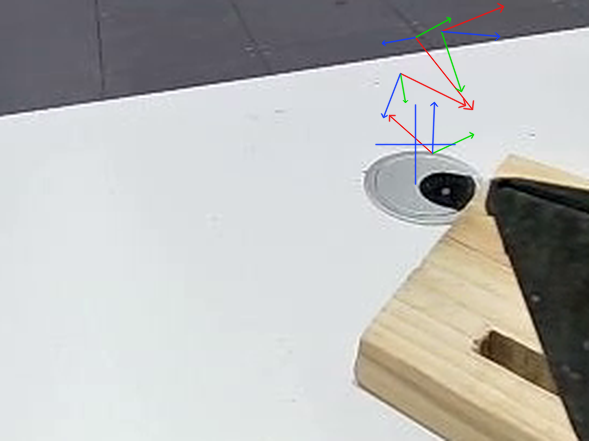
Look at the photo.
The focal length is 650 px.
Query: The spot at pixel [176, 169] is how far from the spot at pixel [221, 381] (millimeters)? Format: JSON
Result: {"answer_mm": 163}
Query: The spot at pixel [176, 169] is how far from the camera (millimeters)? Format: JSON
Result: {"answer_mm": 395}
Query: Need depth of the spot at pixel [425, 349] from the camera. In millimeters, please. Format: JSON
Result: {"answer_mm": 253}
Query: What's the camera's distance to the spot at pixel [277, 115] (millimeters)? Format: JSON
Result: {"answer_mm": 440}
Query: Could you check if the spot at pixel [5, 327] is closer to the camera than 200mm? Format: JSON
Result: {"answer": false}
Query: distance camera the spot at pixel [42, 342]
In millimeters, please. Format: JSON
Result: {"answer_mm": 291}
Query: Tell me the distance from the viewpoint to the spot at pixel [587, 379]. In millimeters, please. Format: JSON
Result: {"answer_mm": 79}
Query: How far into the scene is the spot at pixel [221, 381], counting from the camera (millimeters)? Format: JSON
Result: {"answer_mm": 272}
